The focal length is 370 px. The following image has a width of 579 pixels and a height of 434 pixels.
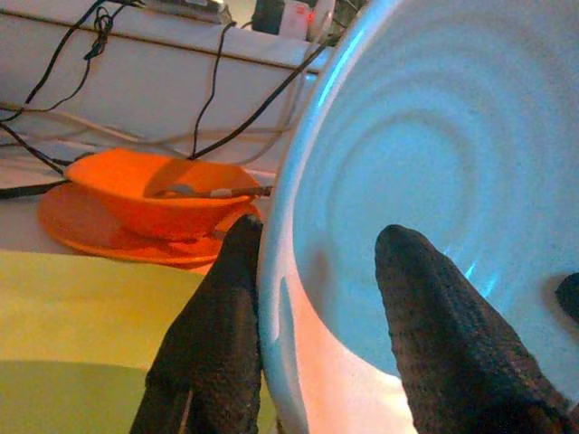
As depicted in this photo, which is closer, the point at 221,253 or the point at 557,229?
the point at 221,253

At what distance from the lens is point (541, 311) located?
0.149 meters

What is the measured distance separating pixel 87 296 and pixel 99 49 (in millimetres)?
323

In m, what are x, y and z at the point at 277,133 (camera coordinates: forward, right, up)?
(0.554, -0.024, 0.133)

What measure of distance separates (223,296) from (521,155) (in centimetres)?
13.2

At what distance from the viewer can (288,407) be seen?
68mm

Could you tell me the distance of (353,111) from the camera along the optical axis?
103 mm

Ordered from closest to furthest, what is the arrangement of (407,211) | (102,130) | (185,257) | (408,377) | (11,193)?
(408,377) → (407,211) → (185,257) → (11,193) → (102,130)

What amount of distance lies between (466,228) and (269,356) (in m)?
0.112

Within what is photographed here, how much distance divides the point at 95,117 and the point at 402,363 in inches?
22.26

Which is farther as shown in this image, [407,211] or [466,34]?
[407,211]

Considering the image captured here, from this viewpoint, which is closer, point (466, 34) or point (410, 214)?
point (466, 34)

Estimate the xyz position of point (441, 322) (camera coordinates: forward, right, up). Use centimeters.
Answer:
(6.4, 2.6, -1.8)

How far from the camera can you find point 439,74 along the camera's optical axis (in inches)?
4.47

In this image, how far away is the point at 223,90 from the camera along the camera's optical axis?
0.512 m

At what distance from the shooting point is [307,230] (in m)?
0.107

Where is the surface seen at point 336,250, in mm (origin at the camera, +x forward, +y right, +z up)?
(118, 14, -10)

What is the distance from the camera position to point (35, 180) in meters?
0.446

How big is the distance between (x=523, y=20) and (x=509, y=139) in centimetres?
4.3

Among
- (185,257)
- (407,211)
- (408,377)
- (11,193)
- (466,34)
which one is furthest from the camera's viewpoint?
(11,193)

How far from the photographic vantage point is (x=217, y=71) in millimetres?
502

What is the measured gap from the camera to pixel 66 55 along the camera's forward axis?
478mm

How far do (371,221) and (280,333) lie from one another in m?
0.067
